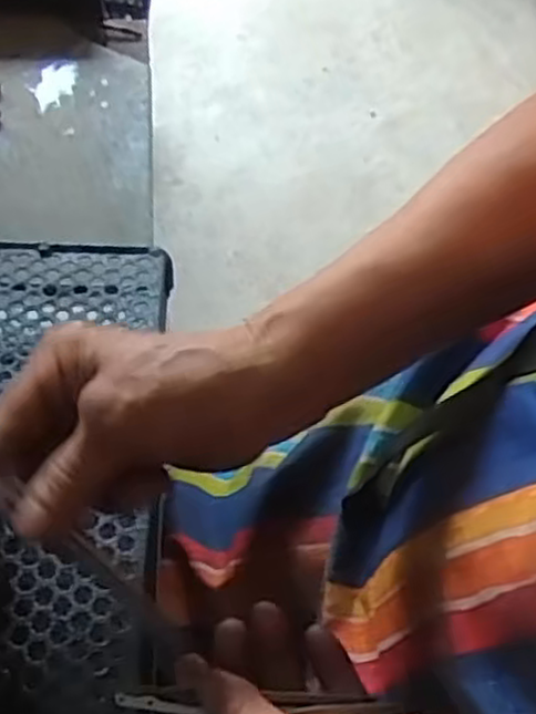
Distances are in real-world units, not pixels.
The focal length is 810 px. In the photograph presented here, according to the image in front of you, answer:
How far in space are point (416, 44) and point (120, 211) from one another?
1228mm

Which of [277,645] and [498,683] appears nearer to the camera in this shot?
[498,683]

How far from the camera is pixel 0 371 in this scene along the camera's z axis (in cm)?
42.6

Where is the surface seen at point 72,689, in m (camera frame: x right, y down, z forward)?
(-0.082, 0.139, 0.330)

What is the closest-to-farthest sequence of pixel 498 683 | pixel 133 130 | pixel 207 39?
pixel 498 683 < pixel 133 130 < pixel 207 39

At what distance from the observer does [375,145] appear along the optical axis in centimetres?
143.6

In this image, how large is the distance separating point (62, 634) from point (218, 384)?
142 mm

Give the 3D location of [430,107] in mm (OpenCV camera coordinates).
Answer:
(298, -462, 1523)

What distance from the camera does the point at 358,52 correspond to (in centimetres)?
160.5

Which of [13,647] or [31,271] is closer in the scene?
[13,647]

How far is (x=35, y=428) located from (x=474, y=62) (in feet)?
5.00

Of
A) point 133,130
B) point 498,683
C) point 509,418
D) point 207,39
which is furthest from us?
point 207,39

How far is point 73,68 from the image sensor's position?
686 millimetres

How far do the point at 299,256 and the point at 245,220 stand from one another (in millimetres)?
109

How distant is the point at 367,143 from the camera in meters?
1.44

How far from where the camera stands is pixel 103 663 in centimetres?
33.6

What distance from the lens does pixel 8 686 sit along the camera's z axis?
0.33m

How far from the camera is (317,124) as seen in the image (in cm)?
147.3

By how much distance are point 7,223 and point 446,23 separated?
137.4 cm

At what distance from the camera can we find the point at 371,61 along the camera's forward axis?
5.243ft

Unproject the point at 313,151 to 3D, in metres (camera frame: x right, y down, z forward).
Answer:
(0.079, -0.364, 1.435)

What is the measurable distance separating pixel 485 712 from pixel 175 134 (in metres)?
1.27

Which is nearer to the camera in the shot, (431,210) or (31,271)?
(431,210)
